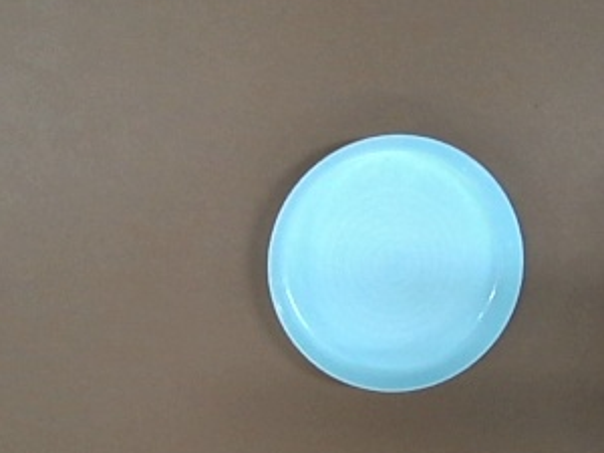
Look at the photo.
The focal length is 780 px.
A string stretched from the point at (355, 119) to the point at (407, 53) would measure 6cm.
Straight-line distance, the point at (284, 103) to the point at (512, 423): 30cm.
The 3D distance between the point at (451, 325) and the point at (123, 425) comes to 26cm.
